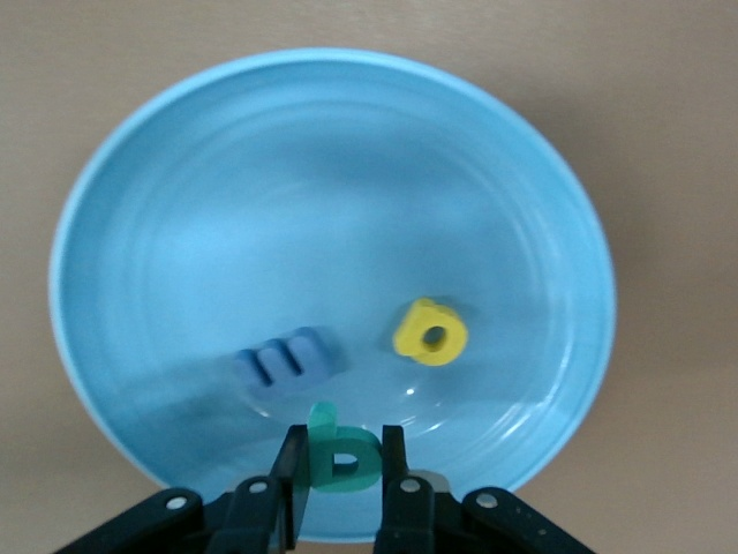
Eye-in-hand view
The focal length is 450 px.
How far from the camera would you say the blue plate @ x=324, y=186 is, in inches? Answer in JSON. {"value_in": 6.2}
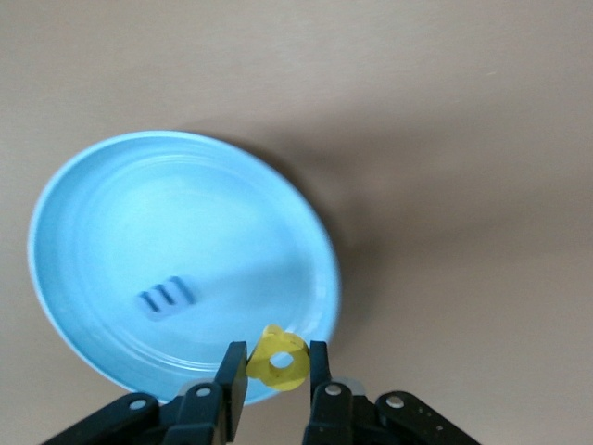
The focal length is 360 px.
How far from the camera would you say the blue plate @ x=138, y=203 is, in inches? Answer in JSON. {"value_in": 9.0}
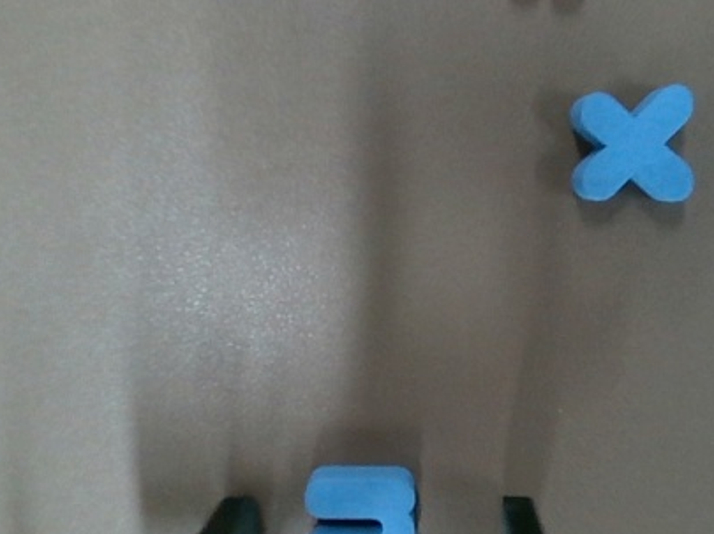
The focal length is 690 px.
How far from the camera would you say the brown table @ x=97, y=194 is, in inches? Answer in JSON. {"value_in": 6.0}
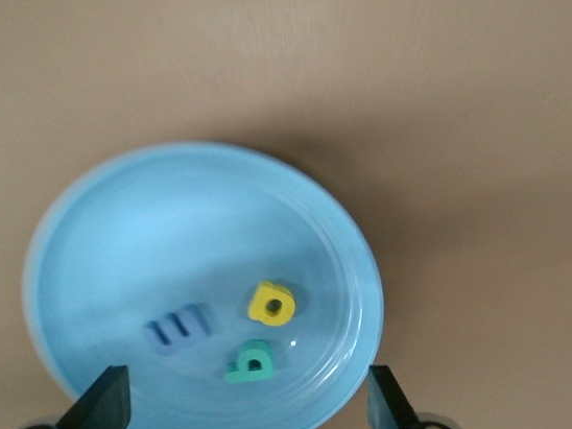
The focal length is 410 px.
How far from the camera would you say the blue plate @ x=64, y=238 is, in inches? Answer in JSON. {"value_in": 8.5}
